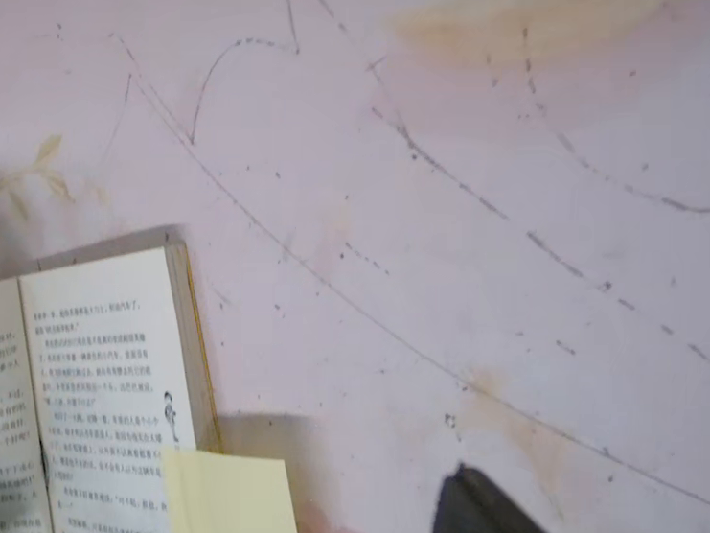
What's the range from the camera to point (274, 240), in centimetres? Answer in a sentence.
The camera is 30.2 cm from point (274, 240).
I'd like the distance from the camera to point (107, 273). Use centimetres. Tell me briefly.
33.2 cm, roughly.
Point (544, 316) or point (198, 442): which one is farther away from the camera? Answer in a sentence.
My answer is point (198, 442).
how far is it point (544, 316) to point (428, 281)
Use centimetres. Tell me briefly.
Roughly 4.0 cm.
